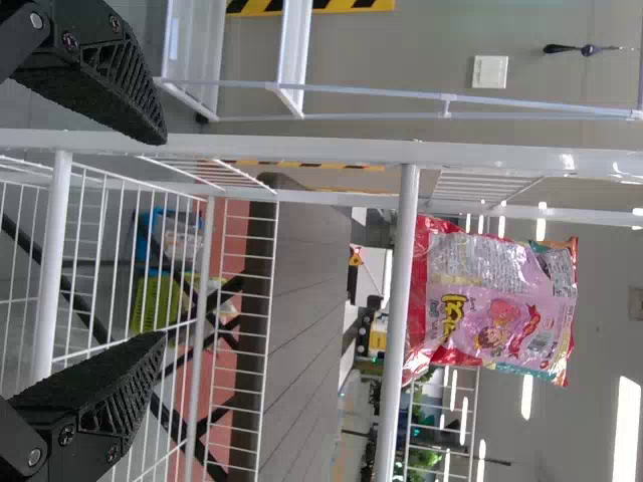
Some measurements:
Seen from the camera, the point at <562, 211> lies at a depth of 0.47 meters.
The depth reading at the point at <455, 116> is 1.37 meters.
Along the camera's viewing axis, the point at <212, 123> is 1.67 meters out.
